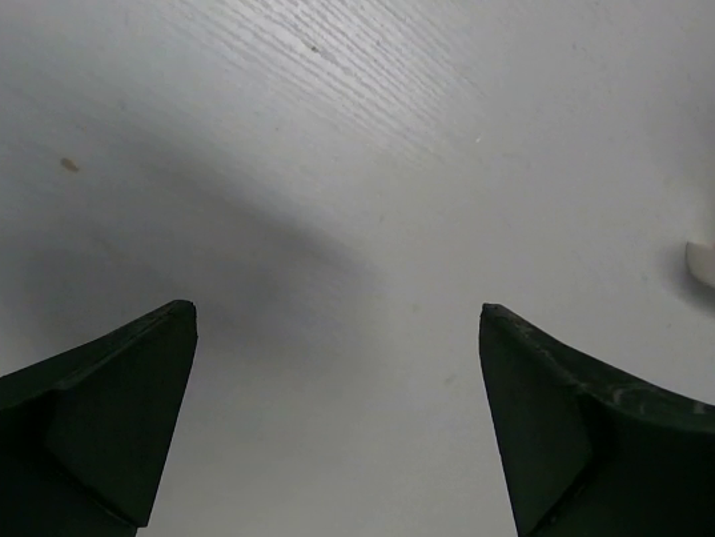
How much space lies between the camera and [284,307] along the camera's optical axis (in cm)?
23.4

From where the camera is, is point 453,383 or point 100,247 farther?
point 453,383

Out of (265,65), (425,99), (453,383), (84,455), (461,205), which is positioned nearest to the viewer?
(84,455)

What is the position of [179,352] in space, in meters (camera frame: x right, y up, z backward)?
(-0.046, -0.022, -0.136)

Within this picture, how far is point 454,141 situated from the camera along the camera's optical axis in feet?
0.752

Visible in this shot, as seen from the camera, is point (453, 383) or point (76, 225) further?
point (453, 383)

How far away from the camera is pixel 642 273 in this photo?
0.284 meters

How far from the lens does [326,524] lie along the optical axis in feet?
0.932

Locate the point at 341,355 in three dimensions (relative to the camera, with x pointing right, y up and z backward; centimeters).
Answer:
(-0.8, -4.1, -25.1)

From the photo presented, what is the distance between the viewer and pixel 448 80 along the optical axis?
0.219 meters

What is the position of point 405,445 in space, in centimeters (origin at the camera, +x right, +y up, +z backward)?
(2.5, -9.4, -28.0)

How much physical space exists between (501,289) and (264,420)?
0.132 meters

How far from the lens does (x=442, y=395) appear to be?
275 mm

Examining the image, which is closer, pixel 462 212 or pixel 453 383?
pixel 462 212

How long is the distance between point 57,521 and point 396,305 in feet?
0.595

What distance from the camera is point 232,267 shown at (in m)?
0.221

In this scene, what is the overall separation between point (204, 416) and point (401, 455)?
0.107 m

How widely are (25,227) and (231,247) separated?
0.251 ft

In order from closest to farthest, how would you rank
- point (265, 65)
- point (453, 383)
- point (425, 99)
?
point (265, 65), point (425, 99), point (453, 383)

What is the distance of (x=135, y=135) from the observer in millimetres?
194

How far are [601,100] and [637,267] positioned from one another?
0.095 metres

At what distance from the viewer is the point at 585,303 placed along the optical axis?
0.920ft

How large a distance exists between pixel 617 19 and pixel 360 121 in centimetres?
12.7
